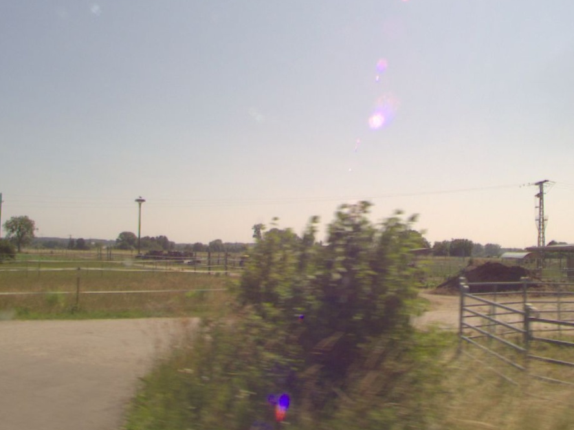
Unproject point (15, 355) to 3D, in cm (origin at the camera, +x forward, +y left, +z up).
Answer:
(925, 384, -192)

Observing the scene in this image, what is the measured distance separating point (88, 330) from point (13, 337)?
1.77 m

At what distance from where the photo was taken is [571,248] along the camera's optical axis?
56.8 m

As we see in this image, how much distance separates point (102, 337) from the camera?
11.9 metres

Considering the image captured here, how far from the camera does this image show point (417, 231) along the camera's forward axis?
6269 millimetres

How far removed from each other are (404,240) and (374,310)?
2.95ft

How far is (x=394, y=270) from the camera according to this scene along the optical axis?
586 cm

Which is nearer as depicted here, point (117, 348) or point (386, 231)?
point (386, 231)

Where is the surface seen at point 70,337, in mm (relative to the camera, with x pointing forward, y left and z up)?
(11693, 3872, -2125)

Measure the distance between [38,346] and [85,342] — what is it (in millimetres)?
971

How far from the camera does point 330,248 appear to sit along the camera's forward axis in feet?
20.6

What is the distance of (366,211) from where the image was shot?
5.98 meters

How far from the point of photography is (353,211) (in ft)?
20.8

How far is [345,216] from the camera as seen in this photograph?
20.1 feet

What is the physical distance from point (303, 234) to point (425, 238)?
1285 millimetres

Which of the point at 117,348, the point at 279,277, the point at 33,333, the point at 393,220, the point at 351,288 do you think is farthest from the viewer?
the point at 33,333

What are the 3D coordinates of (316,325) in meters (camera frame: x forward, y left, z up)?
(5.50, -0.26, -0.93)

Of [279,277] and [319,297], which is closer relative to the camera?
[319,297]

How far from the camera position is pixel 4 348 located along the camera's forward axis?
9.95 meters

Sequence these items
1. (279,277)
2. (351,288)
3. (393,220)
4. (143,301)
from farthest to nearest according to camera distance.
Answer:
(143,301), (279,277), (393,220), (351,288)

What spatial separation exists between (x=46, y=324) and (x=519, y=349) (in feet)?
35.9

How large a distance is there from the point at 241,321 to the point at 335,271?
155 cm

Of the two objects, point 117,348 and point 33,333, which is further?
point 33,333
